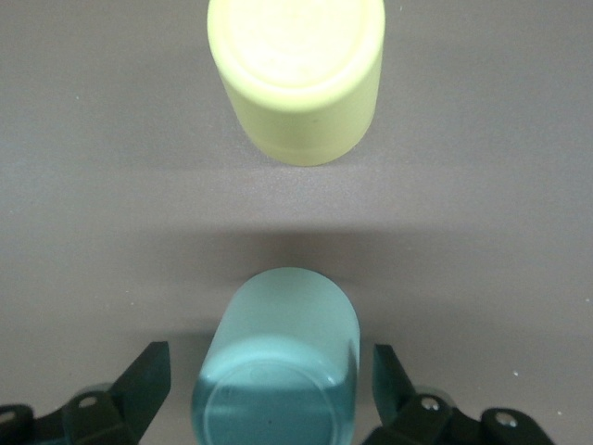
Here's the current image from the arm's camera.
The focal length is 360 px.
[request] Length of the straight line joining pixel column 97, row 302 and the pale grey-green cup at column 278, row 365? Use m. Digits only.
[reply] 0.143
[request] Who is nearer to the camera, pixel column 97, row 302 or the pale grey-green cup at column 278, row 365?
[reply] pale grey-green cup at column 278, row 365
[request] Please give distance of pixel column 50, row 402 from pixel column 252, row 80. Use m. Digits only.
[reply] 0.223
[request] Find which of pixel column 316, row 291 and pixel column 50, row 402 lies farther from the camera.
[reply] pixel column 50, row 402
